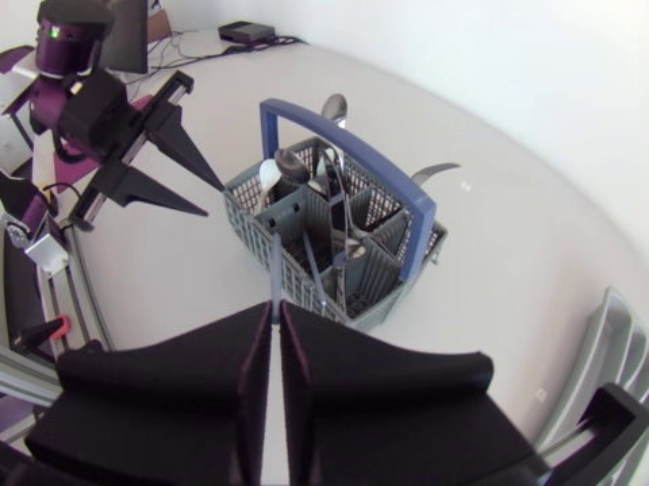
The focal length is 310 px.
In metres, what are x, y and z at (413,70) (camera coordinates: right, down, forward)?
(0.260, -0.466, 0.729)

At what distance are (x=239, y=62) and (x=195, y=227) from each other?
2.230 feet

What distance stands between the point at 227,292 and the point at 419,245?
0.876ft

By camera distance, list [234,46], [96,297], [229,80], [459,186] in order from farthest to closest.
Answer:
[234,46] → [229,80] → [459,186] → [96,297]

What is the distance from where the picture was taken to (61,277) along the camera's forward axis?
13.54 inches

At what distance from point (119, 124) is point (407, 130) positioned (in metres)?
0.57

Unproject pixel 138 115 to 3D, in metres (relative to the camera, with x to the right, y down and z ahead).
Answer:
(-0.145, -0.102, 0.196)

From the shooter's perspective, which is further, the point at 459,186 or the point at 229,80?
the point at 229,80

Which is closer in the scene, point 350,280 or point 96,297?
point 350,280

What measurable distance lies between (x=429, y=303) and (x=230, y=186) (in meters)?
0.30

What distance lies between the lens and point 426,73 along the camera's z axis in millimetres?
704

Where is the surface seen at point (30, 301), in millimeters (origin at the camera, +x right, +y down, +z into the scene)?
(-1600, 366, 1094)

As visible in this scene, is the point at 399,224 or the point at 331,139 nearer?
the point at 331,139

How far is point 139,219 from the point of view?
0.46 m

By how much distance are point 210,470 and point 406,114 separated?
73.5 cm

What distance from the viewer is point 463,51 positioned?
0.58 meters

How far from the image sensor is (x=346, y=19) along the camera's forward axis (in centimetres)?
75.4

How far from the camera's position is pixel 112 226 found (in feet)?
1.49

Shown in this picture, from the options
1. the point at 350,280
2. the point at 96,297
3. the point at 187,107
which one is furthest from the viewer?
the point at 187,107

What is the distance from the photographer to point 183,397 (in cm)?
3.6

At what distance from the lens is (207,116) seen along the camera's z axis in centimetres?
64.3

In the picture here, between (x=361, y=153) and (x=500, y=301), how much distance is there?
0.32m

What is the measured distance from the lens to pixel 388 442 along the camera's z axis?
0.127 feet
